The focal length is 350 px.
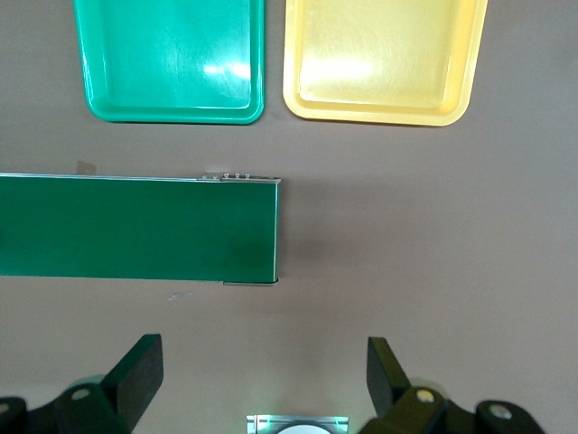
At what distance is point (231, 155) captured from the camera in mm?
540

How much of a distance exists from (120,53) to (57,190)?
0.700 feet

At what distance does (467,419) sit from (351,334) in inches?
21.57

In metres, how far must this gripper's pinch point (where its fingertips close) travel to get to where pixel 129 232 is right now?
0.401

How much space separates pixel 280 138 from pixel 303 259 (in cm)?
20.2

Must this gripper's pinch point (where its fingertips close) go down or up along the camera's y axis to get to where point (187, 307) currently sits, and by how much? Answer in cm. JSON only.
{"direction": "down", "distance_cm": 9.6}

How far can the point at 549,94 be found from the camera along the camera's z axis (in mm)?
516

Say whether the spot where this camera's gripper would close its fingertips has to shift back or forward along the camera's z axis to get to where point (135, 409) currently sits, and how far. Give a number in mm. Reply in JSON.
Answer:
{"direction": "back", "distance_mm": 40}

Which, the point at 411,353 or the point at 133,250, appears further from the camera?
the point at 411,353

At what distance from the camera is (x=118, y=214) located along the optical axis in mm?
490

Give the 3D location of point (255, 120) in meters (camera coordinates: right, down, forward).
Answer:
(-0.054, -0.147, 0.524)

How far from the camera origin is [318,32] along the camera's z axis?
0.491m

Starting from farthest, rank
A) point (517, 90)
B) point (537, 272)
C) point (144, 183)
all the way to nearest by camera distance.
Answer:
point (537, 272) > point (517, 90) > point (144, 183)

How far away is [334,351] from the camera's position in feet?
2.084

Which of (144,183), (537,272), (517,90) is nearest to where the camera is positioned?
(144,183)

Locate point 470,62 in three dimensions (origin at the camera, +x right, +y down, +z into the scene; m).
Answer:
(0.249, -0.217, 0.482)

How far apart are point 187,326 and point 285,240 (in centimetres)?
24.0

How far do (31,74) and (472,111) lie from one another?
65.6 cm

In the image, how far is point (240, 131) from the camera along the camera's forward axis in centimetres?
53.0

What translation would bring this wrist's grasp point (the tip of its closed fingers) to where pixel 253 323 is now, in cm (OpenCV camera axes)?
(-5.6, 12.5, 45.5)

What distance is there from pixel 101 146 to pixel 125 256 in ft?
0.580

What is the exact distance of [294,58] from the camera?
0.486m

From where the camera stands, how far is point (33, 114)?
0.521 meters

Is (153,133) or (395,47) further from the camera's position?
(153,133)

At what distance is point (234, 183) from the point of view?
1.574 ft

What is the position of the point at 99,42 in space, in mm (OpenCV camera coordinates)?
(-272, -250, 491)

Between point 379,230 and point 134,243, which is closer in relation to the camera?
point 134,243
